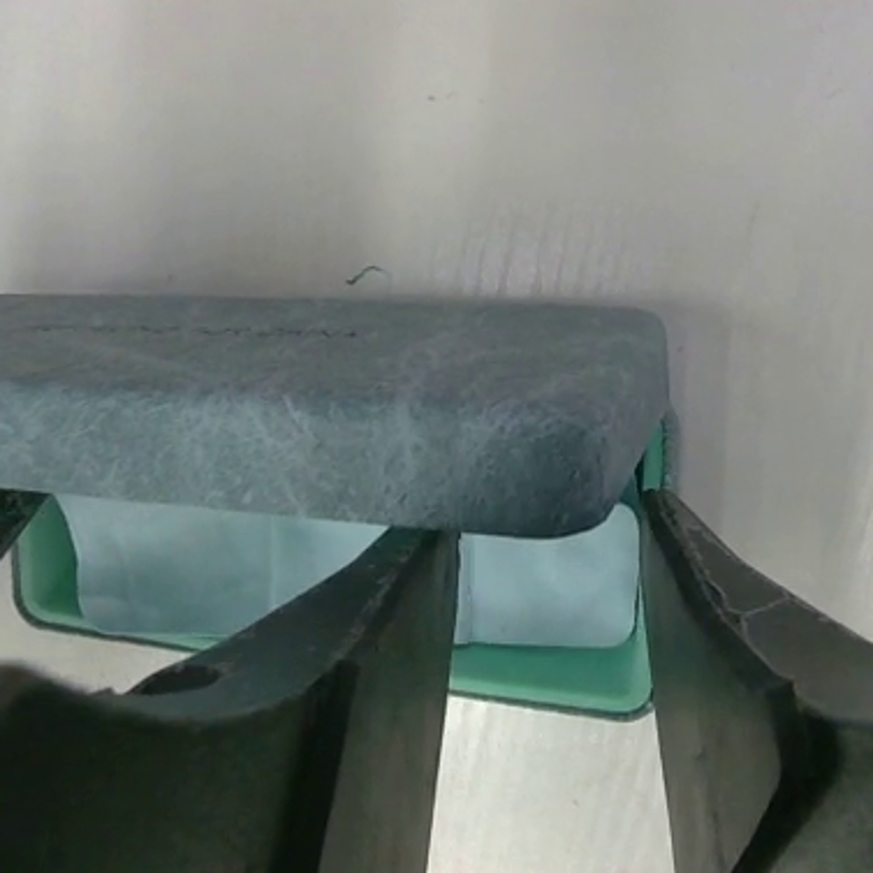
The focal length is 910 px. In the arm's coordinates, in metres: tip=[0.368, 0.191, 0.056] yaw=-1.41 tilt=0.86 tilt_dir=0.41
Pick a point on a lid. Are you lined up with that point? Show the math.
Lid: pixel (501, 417)
Going straight down, the gripper lands at: (549, 505)
Offset right in the picture ~ 0.004 m
Offset up in the picture ~ 0.018 m
Picture right, in the arm's axes = (cos(yaw), sin(yaw)) = (cos(-1.41), sin(-1.41)) = (0.160, -0.987)
Picture up, in the arm's axes = (-sin(yaw), cos(yaw)) = (0.987, 0.160)
Move = offset right * picture right + offset up * picture up = 0.004 * (0.160, -0.987) + 0.018 * (0.987, 0.160) = (0.018, -0.001) m
New position = tip + move = (0.368, 0.191) + (0.018, -0.001) = (0.386, 0.190) m
Distance to move = sqrt(0.018**2 + (-0.001)**2) = 0.018 m
Lined up (within 0.02 m)? 0.018 < 0.02, so yes
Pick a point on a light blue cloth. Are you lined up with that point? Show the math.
Light blue cloth: pixel (160, 568)
Going straight down, the gripper lands at: (549, 505)
Offset right in the picture ~ -0.108 m
Offset up in the picture ~ -0.026 m
Picture right, in the arm's axes = (cos(yaw), sin(yaw)) = (cos(-1.41), sin(-1.41)) = (0.160, -0.987)
Picture up, in the arm's axes = (-sin(yaw), cos(yaw)) = (0.987, 0.160)
Move = offset right * picture right + offset up * picture up = -0.108 * (0.160, -0.987) + (-0.026) * (0.987, 0.160) = (-0.043, 0.102) m
New position = tip + move = (0.368, 0.191) + (-0.043, 0.102) = (0.325, 0.293) m
Distance to move = sqrt((-0.043)**2 + 0.102**2) = 0.111 m
Lined up (within 0.02 m)? 0.111 >= 0.02, so no
